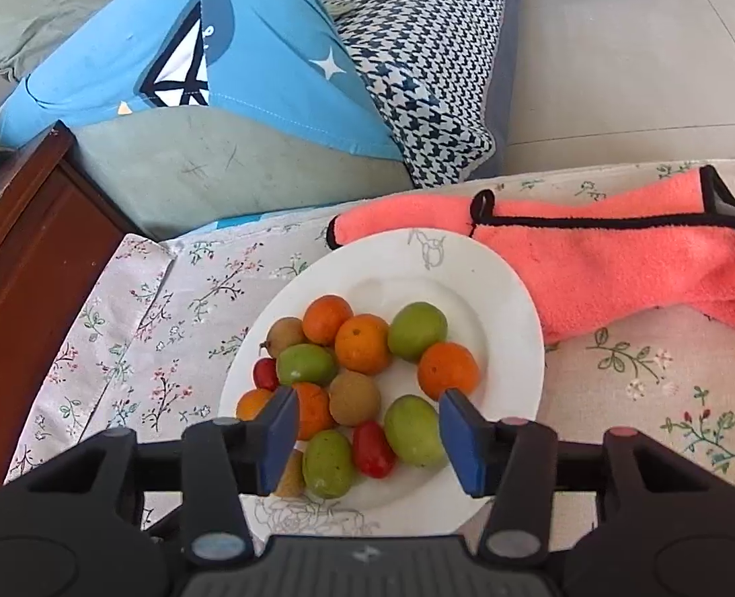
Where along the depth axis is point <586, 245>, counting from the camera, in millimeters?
234 mm
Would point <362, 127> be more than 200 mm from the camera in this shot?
yes
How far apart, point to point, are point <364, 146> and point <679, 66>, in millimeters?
817 mm
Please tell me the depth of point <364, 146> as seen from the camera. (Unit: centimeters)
39.2 cm
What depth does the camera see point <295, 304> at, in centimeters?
34.5 cm
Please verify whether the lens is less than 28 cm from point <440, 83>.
no
